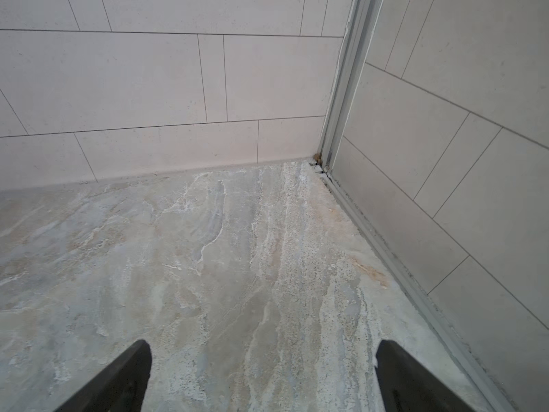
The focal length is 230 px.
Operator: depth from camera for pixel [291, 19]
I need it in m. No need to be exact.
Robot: 0.38 m, roughly.
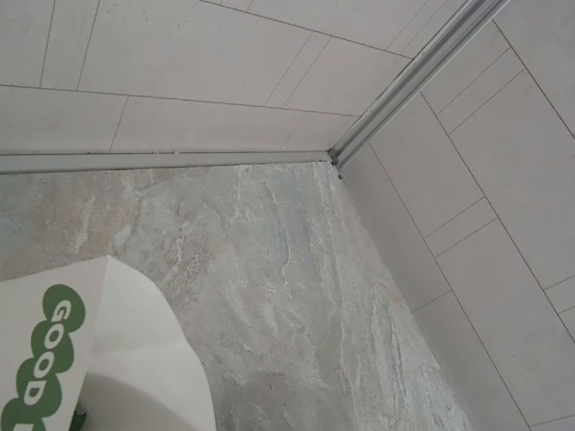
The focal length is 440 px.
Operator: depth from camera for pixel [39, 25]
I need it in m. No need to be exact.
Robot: 0.39 m, roughly.
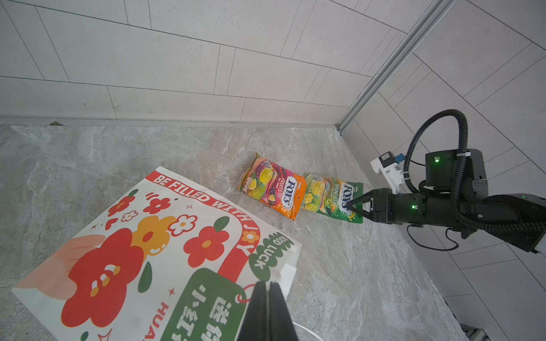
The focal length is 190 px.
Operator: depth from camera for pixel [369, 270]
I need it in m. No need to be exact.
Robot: 0.49 m, roughly.
